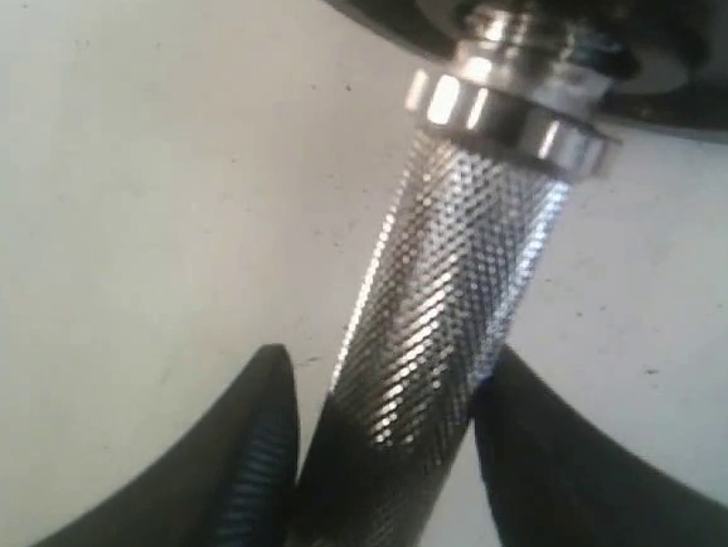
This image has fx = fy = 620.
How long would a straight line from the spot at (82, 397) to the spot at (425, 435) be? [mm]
Approx. 155 millimetres.
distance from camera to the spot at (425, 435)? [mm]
Approx. 92 millimetres.
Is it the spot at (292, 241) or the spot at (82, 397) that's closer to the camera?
The spot at (292, 241).
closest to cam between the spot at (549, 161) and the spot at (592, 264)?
The spot at (549, 161).
